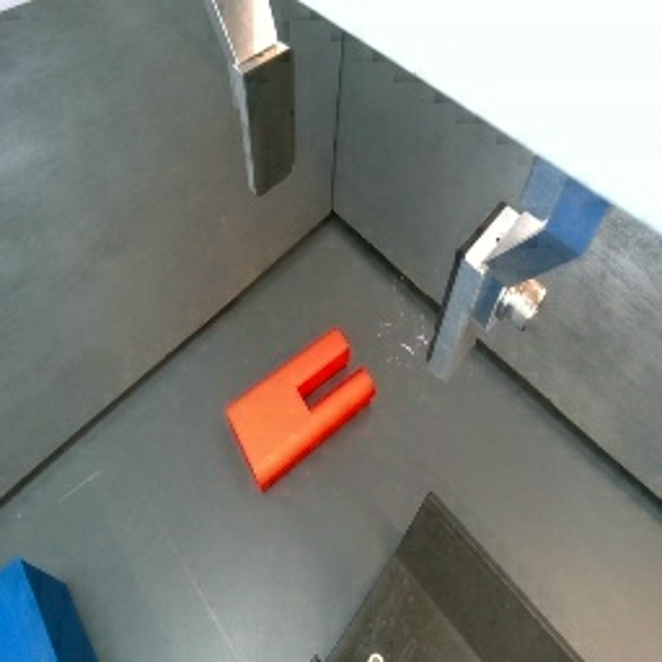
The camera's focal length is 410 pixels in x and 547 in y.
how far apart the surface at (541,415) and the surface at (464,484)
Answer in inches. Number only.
3.2
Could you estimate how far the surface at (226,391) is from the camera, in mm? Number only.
324
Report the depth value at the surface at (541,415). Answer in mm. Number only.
314
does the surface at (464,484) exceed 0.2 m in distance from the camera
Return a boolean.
true
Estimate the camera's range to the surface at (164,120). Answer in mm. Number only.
320
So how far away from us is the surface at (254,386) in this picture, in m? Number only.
0.325
